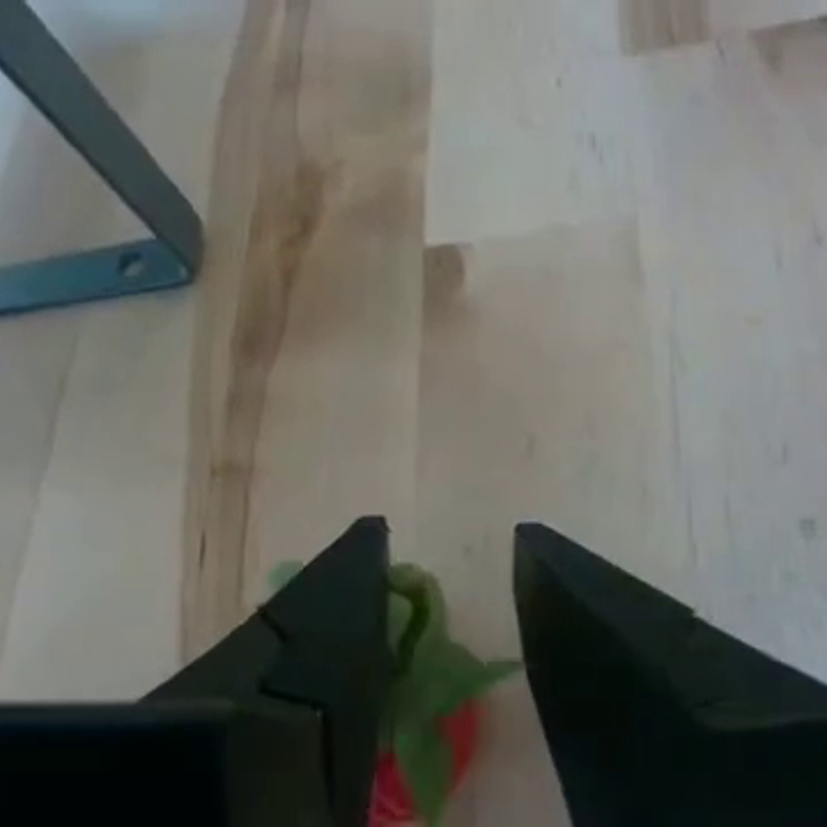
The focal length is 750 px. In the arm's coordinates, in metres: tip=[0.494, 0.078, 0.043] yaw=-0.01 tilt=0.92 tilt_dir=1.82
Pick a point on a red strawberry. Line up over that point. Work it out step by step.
Red strawberry: pixel (423, 747)
Going straight down, the gripper lands at: (483, 592)
Error right in the image ≈ -0.011 m
Error up in the image ≈ -0.025 m
Image right, in the arm's axes = (cos(yaw), sin(yaw)) = (cos(-0.01), sin(-0.01)) = (1.000, -0.010)
Image up, in the arm's axes = (-sin(yaw), cos(yaw)) = (0.010, 1.000)
Move = error right * image right + error up * image up = -0.011 * (1.000, -0.010) + (-0.025) * (0.010, 1.000) = (-0.011, -0.025) m
Target = tip + move = (0.494, 0.078) + (-0.011, -0.025) = (0.483, 0.053) m
Length of the move = sqrt((-0.011)^2 + (-0.025)^2) = 0.027 m
Lined up before moving (within 0.02 m)? 0.027 >= 0.02, so no
